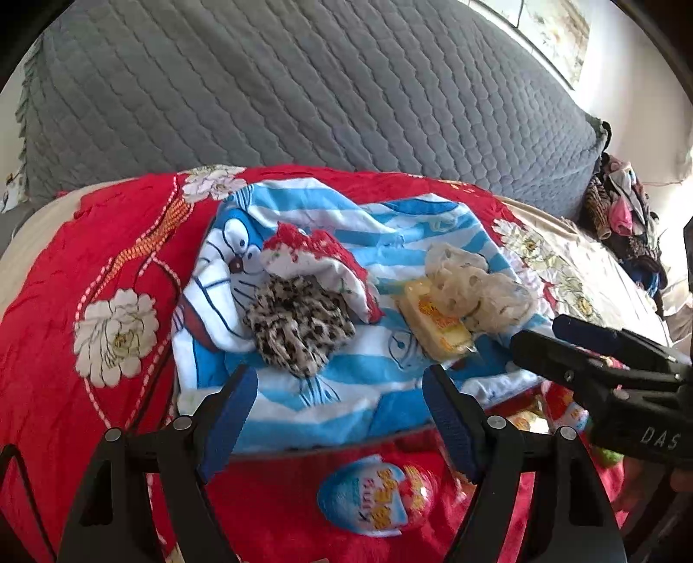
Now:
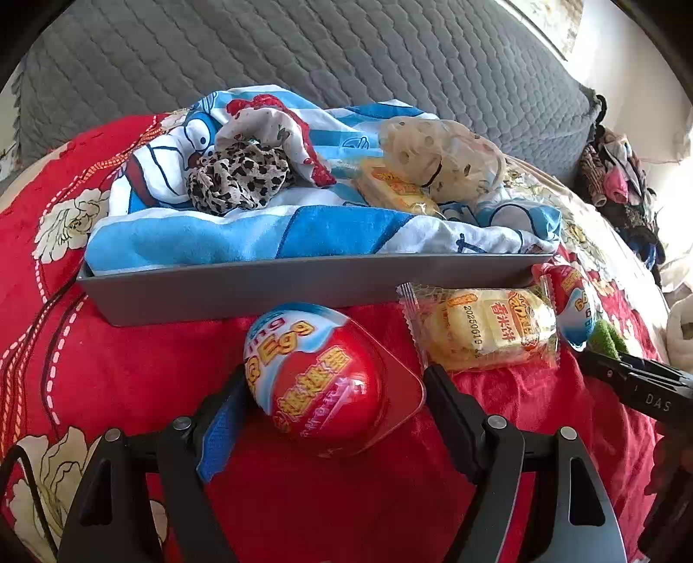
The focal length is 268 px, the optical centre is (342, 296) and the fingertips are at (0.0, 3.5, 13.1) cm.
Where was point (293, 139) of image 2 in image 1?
[357, 300]
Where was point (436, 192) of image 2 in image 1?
[473, 325]
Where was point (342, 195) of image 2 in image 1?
[389, 325]
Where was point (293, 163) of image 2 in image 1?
[352, 311]
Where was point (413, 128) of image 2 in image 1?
[460, 270]
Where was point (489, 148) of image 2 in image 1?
[527, 292]
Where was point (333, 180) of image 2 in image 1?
[382, 312]
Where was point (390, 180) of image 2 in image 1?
[434, 313]
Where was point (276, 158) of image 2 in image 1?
[342, 320]
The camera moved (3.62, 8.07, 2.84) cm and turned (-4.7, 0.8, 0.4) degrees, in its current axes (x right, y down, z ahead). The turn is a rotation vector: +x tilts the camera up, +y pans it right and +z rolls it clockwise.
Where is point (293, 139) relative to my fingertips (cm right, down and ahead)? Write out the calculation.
Match in image 1: (357, 300)
Lens distortion: too large to triangulate
Depth by eye ~ 13.6 cm
Right of the camera ~ -2.8 cm
Down from the camera ~ -9.2 cm
From the fingertips = (right, down, depth) - fingertips = (-2.8, -9.2, 13.6) - (0.0, 3.5, 13.1) = (-2.8, -12.7, 0.5) cm
Between the fingers? no
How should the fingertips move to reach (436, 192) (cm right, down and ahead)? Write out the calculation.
Match in image 1: (473, 325)
Lens distortion: too large to triangulate
Depth by eye ~ 17.4 cm
Right of the camera ~ 6.8 cm
Down from the camera ~ -7.5 cm
From the fingertips = (right, down, depth) - fingertips = (6.8, -7.5, 17.4) - (0.0, 3.5, 13.1) = (6.8, -11.0, 4.3) cm
Between the fingers? no
